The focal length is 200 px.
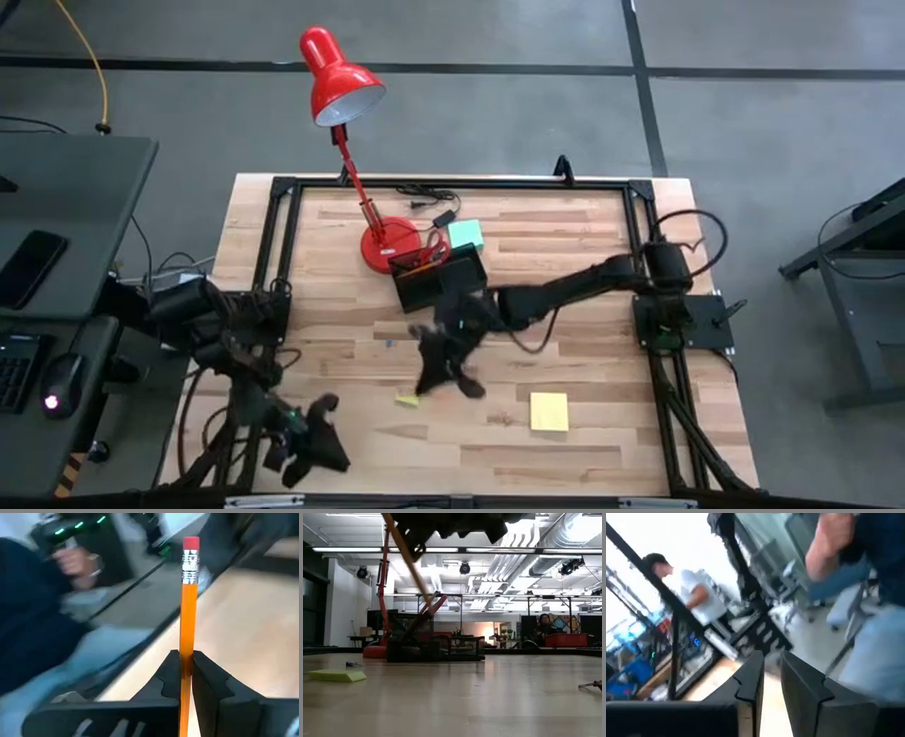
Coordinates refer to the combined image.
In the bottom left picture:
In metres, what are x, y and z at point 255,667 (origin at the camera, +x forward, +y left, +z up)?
(0.264, -0.147, -0.058)

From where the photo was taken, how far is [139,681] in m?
0.31

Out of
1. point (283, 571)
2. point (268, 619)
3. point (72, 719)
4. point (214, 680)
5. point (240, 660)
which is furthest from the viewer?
point (283, 571)

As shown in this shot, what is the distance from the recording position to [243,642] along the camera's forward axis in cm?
29.9

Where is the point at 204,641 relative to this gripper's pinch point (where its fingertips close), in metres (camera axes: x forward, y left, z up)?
(0.219, -0.069, -0.008)

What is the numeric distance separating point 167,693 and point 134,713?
0.03 metres

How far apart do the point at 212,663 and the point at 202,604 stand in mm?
321

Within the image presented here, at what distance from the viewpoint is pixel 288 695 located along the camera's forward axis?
225mm

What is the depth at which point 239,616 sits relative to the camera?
33.9 cm

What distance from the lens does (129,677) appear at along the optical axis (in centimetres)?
32.4

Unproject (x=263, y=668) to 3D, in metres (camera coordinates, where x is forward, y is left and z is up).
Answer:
(0.258, -0.155, -0.060)

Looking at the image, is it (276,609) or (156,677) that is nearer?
(156,677)

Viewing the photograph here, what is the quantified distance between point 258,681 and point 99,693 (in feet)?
0.76

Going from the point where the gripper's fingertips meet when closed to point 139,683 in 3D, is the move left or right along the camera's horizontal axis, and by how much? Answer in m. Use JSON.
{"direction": "left", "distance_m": 0.035}

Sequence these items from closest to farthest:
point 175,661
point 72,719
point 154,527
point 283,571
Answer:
point 72,719 → point 175,661 → point 283,571 → point 154,527

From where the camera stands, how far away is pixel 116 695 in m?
0.31

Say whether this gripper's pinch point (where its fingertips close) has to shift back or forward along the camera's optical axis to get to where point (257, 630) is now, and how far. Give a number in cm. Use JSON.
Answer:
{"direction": "forward", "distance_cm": 19.8}

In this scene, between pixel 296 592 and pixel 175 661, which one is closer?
pixel 175 661

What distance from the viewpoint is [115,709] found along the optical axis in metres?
0.04

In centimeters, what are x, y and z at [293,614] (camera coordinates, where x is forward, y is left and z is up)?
(30.4, -23.5, 1.8)

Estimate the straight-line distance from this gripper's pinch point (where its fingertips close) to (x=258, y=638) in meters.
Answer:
0.24

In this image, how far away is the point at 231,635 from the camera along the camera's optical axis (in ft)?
1.04

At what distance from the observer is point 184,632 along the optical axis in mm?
95

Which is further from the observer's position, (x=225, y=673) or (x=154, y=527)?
(x=154, y=527)

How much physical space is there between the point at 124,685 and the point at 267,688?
0.663 ft

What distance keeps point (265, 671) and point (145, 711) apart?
27.3 cm
